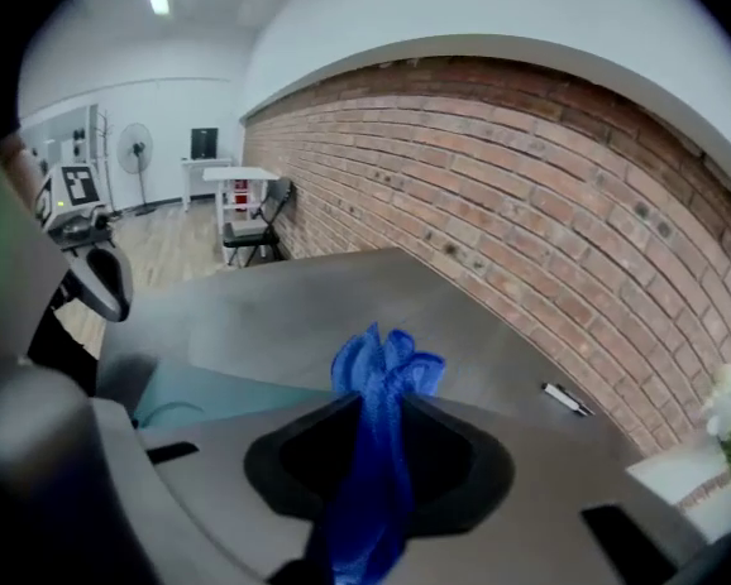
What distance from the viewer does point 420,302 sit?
1.417 feet

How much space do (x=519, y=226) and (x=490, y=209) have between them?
0.091 m

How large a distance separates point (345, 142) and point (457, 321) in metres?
0.925

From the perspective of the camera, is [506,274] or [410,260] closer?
[506,274]

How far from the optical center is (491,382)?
0.281m

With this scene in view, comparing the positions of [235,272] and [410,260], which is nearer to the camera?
[235,272]

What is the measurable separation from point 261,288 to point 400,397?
339 mm

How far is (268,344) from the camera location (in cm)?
25.8

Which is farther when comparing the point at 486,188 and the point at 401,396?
the point at 486,188

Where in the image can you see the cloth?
[382, 363]

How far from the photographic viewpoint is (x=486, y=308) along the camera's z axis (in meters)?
0.486

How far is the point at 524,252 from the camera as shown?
0.389 metres

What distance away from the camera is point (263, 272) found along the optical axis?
0.387 meters

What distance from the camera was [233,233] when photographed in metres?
1.204

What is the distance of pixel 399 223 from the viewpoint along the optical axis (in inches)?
26.57

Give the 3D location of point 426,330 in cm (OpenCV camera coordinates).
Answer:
(12.1, 7.5, 35.9)

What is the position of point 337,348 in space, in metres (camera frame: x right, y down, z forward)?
(-0.044, 0.084, 0.283)
